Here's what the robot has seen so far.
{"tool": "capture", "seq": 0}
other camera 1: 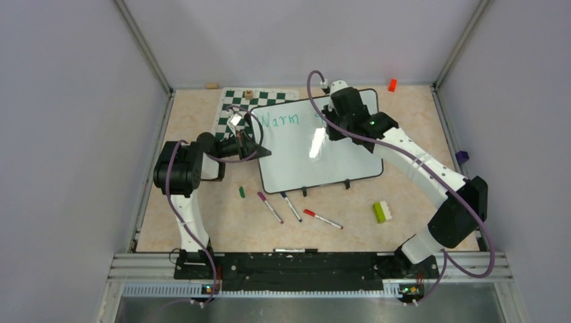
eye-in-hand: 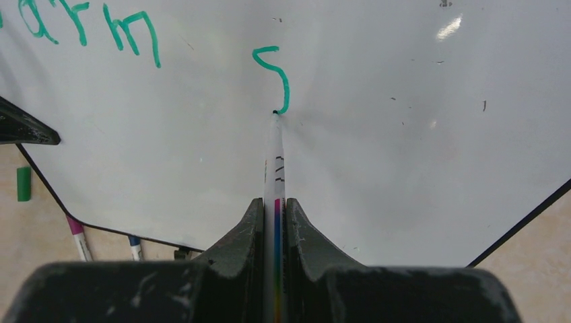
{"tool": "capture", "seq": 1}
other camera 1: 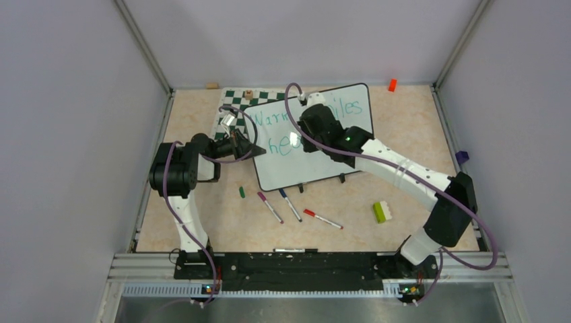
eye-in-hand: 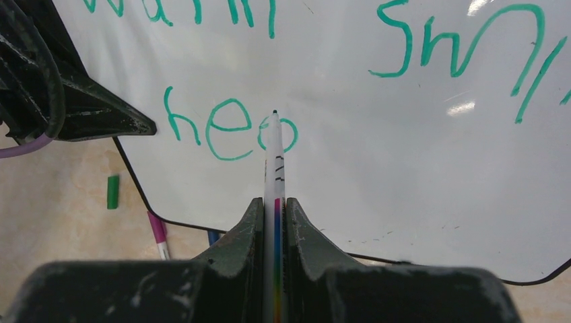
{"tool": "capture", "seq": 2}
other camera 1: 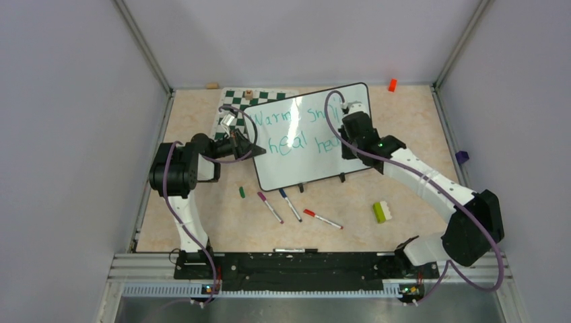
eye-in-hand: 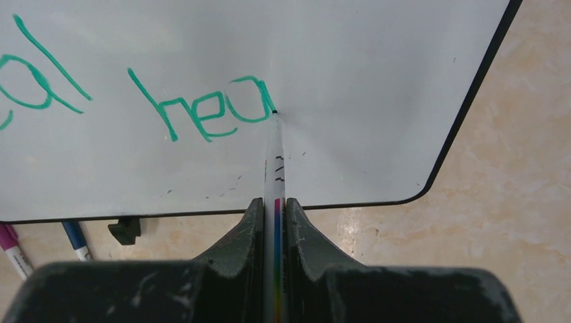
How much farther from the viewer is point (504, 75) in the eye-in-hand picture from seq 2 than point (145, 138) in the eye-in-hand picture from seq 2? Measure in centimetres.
It's 8.3 centimetres farther away.
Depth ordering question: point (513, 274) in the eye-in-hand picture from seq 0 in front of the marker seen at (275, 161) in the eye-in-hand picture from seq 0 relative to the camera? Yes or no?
no
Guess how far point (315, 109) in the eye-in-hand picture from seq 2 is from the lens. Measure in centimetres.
18.5 centimetres, roughly.
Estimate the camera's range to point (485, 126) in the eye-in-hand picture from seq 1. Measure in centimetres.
About 18.6 centimetres.
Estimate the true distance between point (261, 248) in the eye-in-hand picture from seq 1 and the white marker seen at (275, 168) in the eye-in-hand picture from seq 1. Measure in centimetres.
That's roughly 7.0 centimetres.
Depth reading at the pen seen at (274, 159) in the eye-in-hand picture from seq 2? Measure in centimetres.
15.3 centimetres.
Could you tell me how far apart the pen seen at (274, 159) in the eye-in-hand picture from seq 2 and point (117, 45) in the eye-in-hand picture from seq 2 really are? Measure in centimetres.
Estimated: 10.1 centimetres.
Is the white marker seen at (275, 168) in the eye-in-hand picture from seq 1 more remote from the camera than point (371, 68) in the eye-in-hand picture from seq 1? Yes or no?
no
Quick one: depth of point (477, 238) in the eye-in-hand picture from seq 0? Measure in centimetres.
Point (477, 238) in the eye-in-hand picture from seq 0 sits about 23.0 centimetres away.
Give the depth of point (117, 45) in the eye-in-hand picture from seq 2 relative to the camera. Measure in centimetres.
About 15.0 centimetres from the camera.
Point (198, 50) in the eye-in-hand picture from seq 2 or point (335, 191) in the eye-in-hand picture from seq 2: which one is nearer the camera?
Point (198, 50) in the eye-in-hand picture from seq 2 is closer.
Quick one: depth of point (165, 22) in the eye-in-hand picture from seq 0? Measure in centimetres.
Depth: 15.4 centimetres.
